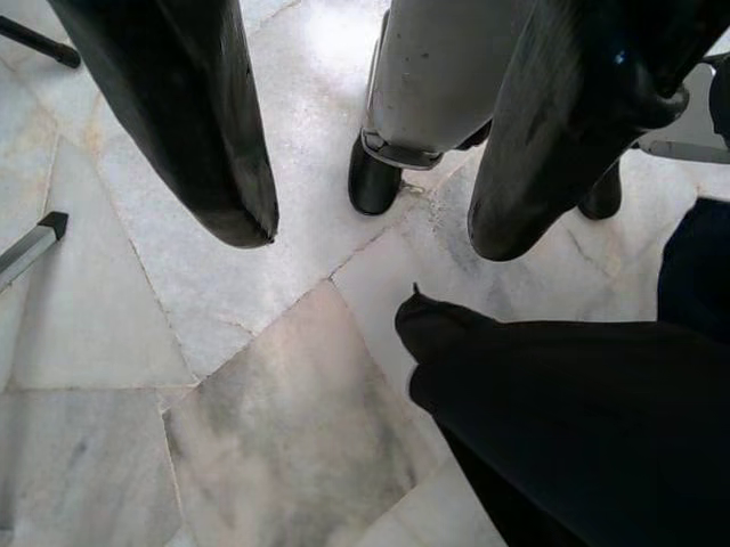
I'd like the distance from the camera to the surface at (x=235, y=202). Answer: around 7.3 centimeters
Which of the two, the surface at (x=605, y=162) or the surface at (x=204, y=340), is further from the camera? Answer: the surface at (x=204, y=340)
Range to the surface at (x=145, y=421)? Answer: around 61.6 centimeters
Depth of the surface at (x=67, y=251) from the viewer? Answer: around 60.6 centimeters
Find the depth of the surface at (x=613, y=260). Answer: around 67.4 centimeters
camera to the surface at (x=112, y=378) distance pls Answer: around 61.2 centimeters
